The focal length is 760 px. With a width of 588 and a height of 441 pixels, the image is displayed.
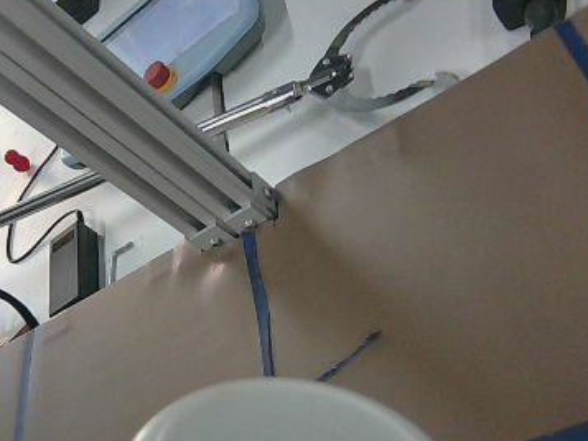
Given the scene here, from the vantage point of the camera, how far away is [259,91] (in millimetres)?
756

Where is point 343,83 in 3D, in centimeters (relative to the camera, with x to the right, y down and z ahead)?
(4.2, -11.9, 66.6)

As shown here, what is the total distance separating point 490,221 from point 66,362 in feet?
1.170

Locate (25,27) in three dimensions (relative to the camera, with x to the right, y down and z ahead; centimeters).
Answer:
(-14.3, -10.4, 39.6)

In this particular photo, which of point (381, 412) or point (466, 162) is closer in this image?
point (381, 412)

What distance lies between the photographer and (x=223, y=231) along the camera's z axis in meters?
0.539

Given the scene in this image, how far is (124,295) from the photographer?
1.974 ft

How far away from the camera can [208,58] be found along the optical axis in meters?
0.779

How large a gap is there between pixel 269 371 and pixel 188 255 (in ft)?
0.448

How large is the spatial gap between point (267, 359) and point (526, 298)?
0.536 feet

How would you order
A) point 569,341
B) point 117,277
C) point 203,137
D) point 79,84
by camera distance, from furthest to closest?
point 117,277 → point 203,137 → point 79,84 → point 569,341

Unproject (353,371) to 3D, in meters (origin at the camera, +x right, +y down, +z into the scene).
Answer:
(0.034, 0.087, 0.444)

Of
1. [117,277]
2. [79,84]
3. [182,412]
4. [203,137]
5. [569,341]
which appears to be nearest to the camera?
[182,412]

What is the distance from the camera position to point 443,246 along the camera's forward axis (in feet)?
1.477

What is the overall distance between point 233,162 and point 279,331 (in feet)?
0.393

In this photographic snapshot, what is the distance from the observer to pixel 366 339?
450mm

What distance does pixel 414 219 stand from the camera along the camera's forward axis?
0.472 metres

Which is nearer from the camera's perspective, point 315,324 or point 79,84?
point 79,84

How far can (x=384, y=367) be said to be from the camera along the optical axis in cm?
43.4

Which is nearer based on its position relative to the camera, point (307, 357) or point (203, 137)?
point (307, 357)

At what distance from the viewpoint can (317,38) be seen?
741 mm

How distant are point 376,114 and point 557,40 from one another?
0.190 m

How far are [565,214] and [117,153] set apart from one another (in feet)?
0.857
